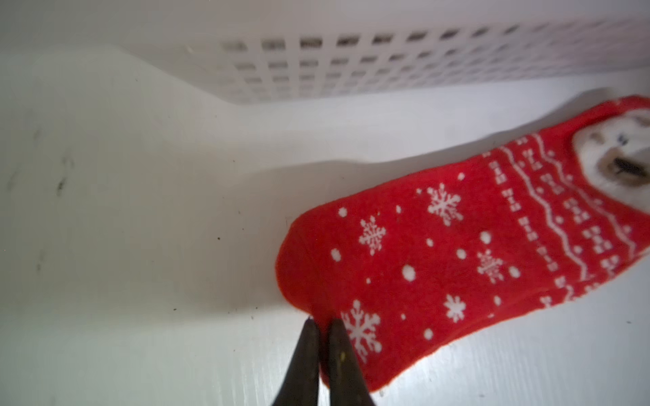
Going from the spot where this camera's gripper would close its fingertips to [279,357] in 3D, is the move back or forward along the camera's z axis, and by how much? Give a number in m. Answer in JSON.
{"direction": "forward", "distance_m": 0.036}

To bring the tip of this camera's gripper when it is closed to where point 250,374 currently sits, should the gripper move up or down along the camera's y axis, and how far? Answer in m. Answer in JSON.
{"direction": "down", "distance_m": 0.043}

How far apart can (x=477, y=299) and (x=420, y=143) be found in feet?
0.30

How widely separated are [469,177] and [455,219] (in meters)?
0.03

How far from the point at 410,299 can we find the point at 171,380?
0.14 metres

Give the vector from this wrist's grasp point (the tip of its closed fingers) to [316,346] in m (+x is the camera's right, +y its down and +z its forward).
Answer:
(-0.003, -0.004, -0.017)

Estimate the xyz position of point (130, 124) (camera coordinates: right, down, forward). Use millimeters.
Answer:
(-113, -42, 132)

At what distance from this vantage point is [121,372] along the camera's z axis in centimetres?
12.4

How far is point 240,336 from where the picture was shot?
5.14 inches

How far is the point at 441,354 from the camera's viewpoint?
0.456ft

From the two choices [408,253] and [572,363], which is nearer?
[408,253]

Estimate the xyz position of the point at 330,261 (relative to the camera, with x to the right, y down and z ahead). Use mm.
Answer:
(3, 28, 115)

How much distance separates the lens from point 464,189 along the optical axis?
13.7cm

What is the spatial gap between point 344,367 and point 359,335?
1.70 inches

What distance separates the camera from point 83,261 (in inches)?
4.93

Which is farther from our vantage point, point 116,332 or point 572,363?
point 572,363

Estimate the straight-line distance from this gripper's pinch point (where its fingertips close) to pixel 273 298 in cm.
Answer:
4.8

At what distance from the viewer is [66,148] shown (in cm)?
12.8

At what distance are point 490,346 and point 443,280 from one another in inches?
2.48

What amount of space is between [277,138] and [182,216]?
6.9 cm

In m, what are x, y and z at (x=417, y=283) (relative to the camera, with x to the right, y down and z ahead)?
(0.050, 0.041, 0.122)

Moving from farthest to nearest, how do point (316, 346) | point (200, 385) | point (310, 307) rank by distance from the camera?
point (200, 385) > point (310, 307) > point (316, 346)

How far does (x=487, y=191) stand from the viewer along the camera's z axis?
0.14 m

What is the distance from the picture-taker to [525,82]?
153mm

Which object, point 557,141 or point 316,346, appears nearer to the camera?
point 316,346

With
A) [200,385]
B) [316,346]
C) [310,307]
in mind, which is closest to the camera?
[316,346]

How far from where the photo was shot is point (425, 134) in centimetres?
14.6
